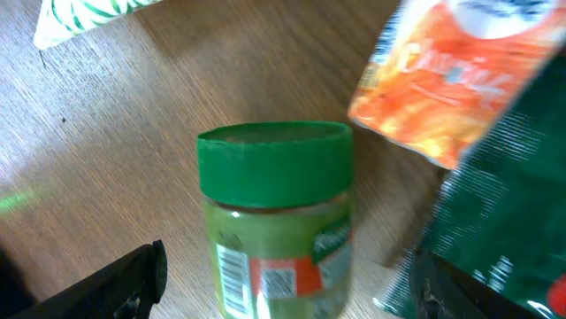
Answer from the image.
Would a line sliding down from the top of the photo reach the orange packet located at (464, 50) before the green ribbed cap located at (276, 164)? yes
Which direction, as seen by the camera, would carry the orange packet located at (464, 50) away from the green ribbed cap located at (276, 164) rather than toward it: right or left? right
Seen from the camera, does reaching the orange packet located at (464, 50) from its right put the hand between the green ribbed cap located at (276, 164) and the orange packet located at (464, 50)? no
